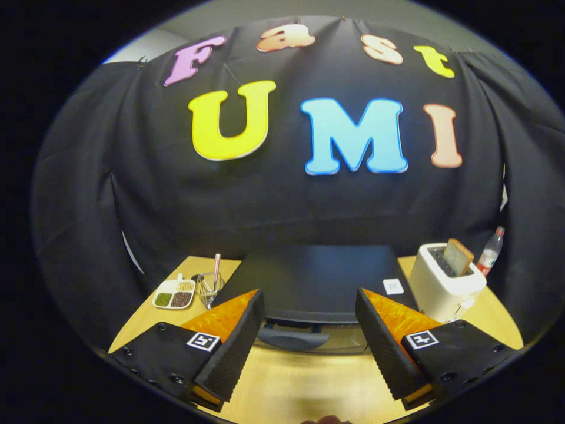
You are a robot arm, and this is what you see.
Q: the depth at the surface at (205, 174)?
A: Approximately 63.7 centimetres.
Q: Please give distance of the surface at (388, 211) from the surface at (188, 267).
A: Approximately 78.5 centimetres.
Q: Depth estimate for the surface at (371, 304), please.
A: Approximately 10.3 centimetres.
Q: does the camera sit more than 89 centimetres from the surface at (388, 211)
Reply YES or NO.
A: NO.
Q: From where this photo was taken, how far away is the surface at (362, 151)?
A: Approximately 56.4 centimetres.
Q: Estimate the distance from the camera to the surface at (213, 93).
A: Approximately 54.4 centimetres.
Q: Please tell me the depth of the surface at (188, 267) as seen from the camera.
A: Approximately 62.5 centimetres.
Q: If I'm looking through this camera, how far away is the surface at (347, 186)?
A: Approximately 60.6 centimetres.
